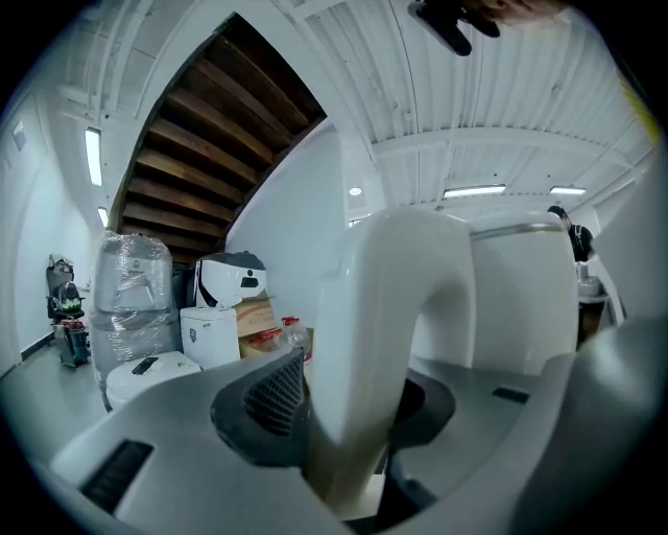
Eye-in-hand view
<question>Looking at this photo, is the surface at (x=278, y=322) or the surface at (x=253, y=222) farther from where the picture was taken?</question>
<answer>surface at (x=253, y=222)</answer>
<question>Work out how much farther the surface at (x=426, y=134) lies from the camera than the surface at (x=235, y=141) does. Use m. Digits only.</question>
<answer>0.35</answer>
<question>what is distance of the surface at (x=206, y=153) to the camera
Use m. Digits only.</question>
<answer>0.98</answer>
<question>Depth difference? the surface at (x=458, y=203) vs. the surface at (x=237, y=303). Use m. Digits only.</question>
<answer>1.96</answer>
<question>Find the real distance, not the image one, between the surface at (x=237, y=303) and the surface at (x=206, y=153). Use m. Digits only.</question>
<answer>1.36</answer>
